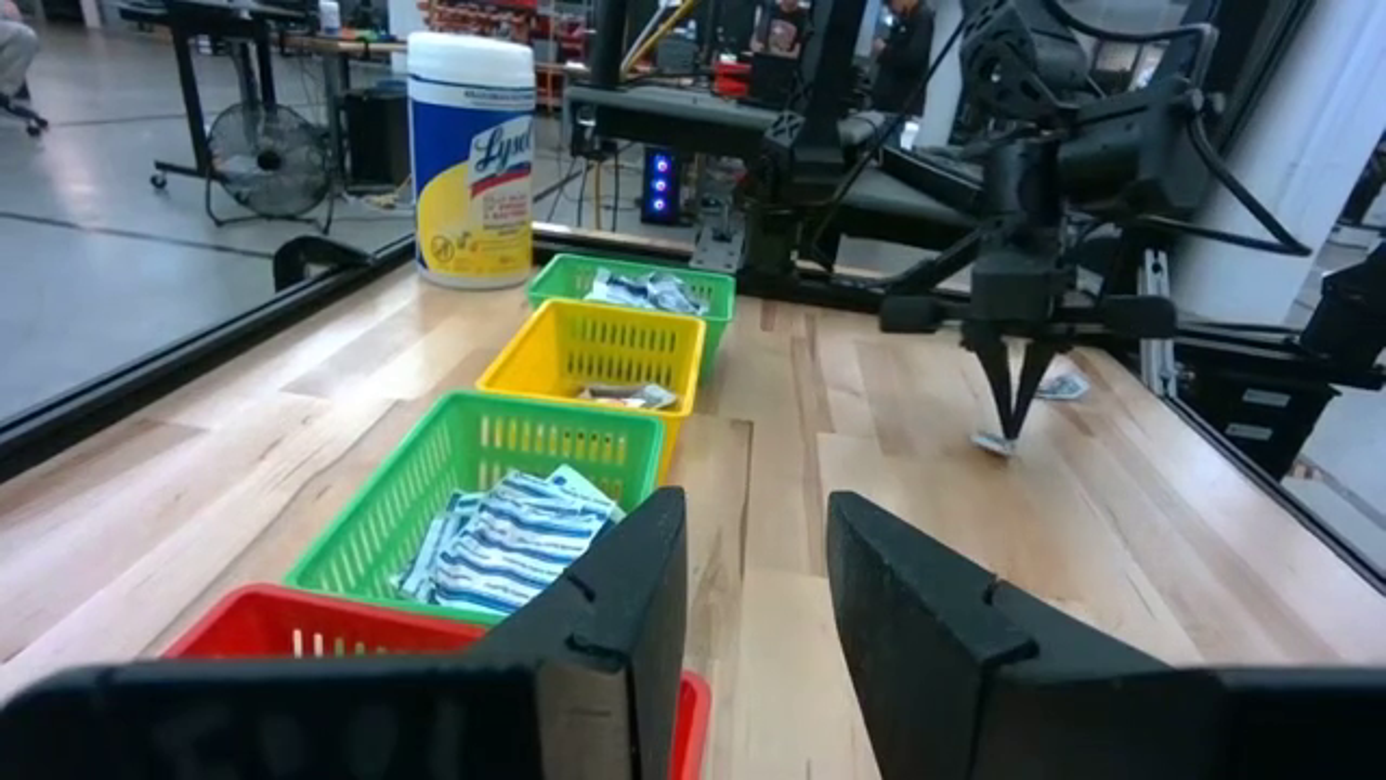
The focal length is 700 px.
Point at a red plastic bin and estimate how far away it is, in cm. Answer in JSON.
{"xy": [271, 620], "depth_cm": 22.8}
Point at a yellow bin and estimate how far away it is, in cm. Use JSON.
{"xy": [585, 343], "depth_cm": 51.4}
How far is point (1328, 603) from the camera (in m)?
0.400
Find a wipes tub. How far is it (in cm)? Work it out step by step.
Location: (468, 72)
Edges: (412, 160), (531, 160)
Span in pixels = 531 - 412 = 119 px
Real span ≈ 10.4 cm
Depth = focal length * real span / span in pixels = 700 * 10.4 / 119 = 61.2 cm
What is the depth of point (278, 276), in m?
0.631
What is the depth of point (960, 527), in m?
0.425
